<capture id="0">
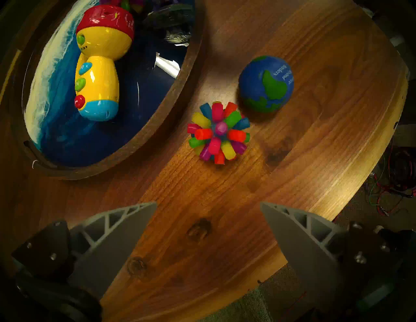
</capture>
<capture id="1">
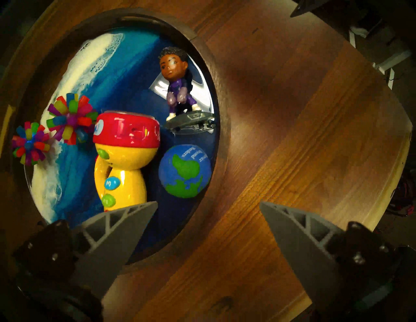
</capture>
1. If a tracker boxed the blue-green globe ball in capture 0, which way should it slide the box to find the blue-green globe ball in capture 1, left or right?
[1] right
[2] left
2
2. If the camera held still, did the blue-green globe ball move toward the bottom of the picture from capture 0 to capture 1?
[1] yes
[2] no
1
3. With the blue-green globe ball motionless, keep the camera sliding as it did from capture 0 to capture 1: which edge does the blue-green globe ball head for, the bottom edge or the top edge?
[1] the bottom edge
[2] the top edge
1
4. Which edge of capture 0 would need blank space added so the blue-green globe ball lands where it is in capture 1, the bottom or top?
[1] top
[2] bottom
1
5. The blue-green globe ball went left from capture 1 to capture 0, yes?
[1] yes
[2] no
2
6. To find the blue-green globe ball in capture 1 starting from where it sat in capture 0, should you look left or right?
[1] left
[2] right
1
